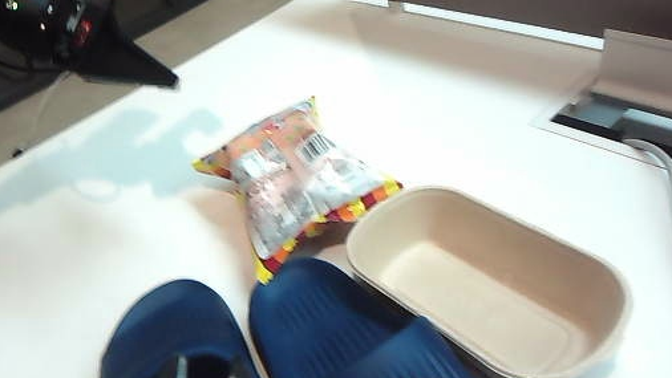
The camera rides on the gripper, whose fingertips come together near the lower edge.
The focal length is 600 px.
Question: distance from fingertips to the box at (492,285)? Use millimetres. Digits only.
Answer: 410

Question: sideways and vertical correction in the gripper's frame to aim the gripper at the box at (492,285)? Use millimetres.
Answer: 178 to the right, 251 down

